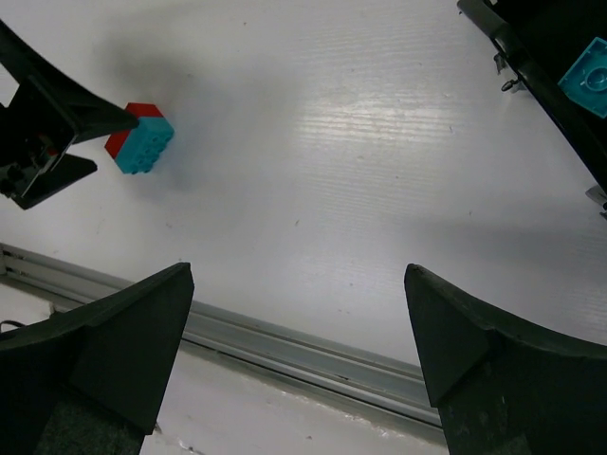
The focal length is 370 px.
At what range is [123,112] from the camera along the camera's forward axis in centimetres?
33.5

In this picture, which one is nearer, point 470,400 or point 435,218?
point 470,400

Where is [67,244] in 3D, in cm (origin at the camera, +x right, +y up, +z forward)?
(-34.0, -2.7, 51.4)

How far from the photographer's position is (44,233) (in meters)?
0.537

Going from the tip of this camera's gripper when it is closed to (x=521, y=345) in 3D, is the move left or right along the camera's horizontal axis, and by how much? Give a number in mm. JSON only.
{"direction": "right", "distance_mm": 46}

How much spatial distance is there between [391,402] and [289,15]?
35.0 centimetres

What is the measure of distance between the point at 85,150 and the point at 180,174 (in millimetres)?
159

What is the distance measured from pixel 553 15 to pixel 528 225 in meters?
0.131

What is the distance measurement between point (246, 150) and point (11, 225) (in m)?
0.471

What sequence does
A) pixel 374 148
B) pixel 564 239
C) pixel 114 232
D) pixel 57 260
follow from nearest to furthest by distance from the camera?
pixel 564 239, pixel 374 148, pixel 114 232, pixel 57 260

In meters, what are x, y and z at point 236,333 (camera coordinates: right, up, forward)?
(-0.084, -0.120, 0.413)

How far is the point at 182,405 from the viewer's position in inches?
18.17

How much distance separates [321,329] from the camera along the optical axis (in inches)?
13.85

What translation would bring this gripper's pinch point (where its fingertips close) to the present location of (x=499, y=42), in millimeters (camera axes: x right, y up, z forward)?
(96, 107, 29)

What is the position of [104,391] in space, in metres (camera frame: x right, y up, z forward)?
(-0.049, -0.040, 0.087)

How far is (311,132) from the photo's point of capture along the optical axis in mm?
315

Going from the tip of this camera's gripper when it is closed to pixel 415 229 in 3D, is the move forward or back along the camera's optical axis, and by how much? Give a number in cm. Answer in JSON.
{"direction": "forward", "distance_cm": 14.3}

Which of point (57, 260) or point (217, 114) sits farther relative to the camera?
point (57, 260)

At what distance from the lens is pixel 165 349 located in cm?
12.3

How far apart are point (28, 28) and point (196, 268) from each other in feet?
1.217

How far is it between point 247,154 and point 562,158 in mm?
250

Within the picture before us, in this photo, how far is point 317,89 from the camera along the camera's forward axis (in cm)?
30.5

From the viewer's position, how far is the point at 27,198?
32.9 cm

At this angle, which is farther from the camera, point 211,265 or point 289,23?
point 211,265

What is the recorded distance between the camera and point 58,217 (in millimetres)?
511

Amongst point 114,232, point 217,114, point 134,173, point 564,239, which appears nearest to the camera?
point 564,239

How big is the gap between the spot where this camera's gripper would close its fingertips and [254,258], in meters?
0.227
